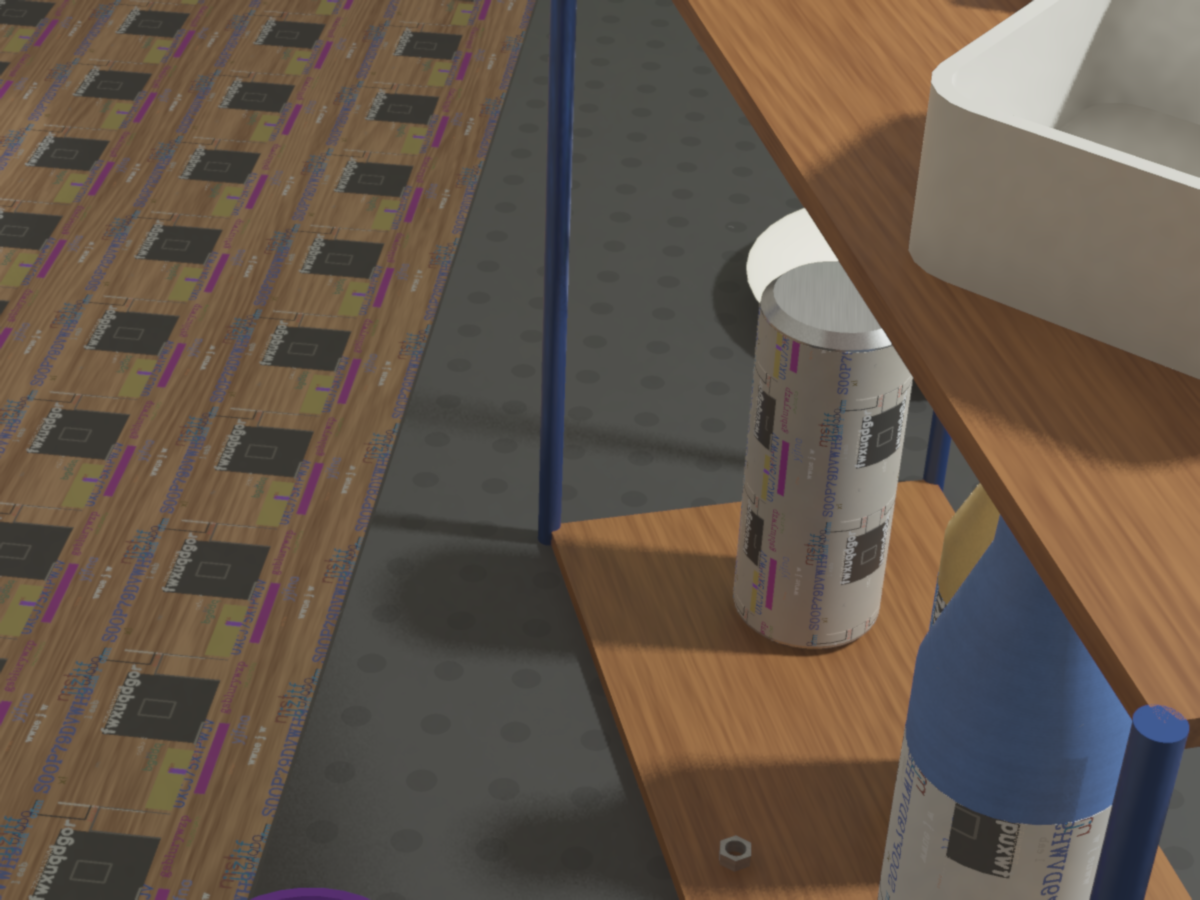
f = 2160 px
point (633, 472) camera distance: 86.6 cm
point (877, 466) observed depth: 72.5 cm
depth at the nut at (735, 847): 68.9 cm
point-to-point distance the can at (818, 462)–the nut at (735, 847): 12.9 cm
